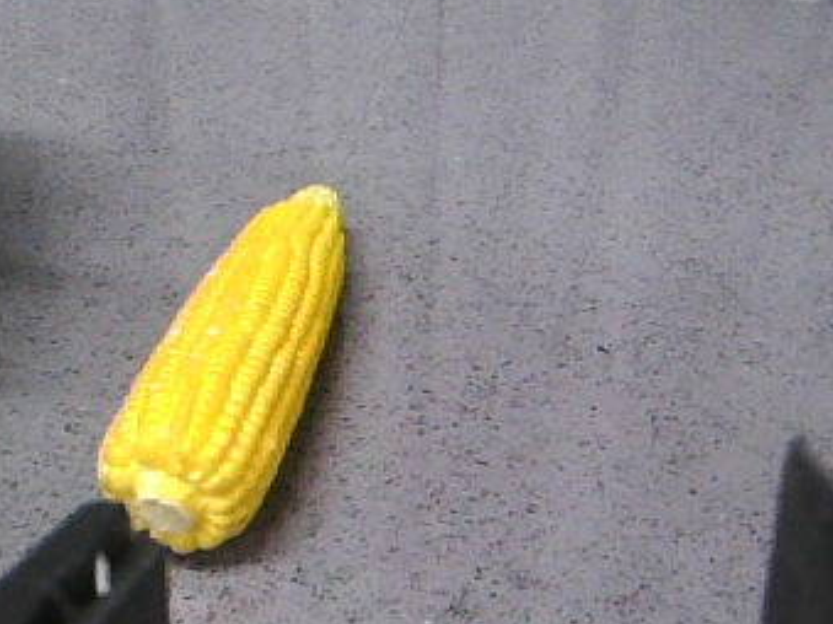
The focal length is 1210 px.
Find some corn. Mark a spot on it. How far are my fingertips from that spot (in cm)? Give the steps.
Where the fingertips would meet: pixel (468, 578), depth ≈ 11.7 cm
Corn: pixel (202, 428), depth ≈ 34.8 cm
Ahead = object depth - fingertip depth = 34.8 - 11.7 = 23.1 cm
Right of the fingertips ≈ -7.0 cm
Down from the fingertips ≈ 2.0 cm
Straight-line distance = sqrt(ahead^2 + right^2 + down^2) = sqrt(23.1^2 + (-7.0)^2 + 2.0^2) = 24.2 cm
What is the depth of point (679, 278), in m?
0.498
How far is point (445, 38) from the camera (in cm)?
67.8
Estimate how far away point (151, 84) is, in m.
0.616
